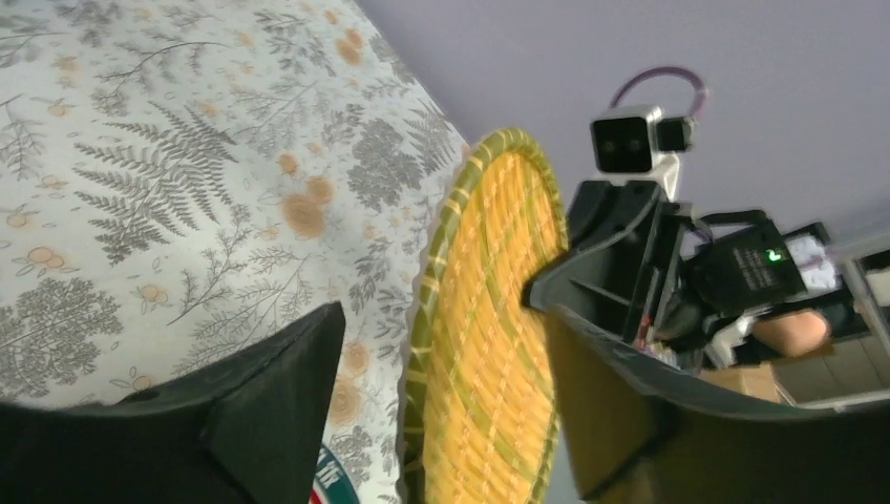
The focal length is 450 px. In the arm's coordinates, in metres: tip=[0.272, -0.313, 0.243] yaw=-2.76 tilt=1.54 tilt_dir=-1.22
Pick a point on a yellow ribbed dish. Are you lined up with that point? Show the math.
Yellow ribbed dish: pixel (480, 412)
Where the gripper would land if lowered vertically: (440, 313)
Gap right in the image ≈ 0.048 m
Gap up in the image ≈ -0.016 m
Image right, in the arm's axes = (cos(yaw), sin(yaw)) = (cos(-2.76), sin(-2.76)) = (-0.928, -0.372)
Image up, in the arm's axes = (-sin(yaw), cos(yaw)) = (0.372, -0.928)
Move = gap right × image right + gap up × image up = 0.048 × (-0.928, -0.372) + (-0.016) × (0.372, -0.928) = (-0.050, -0.003) m
Goal = tip + move = (0.272, -0.313) + (-0.050, -0.003) = (0.222, -0.316) m
Distance to move = √((-0.050)² + (-0.003)²) = 0.050 m
Lined up (within 0.02 m)? 0.050 ≥ 0.02, so no
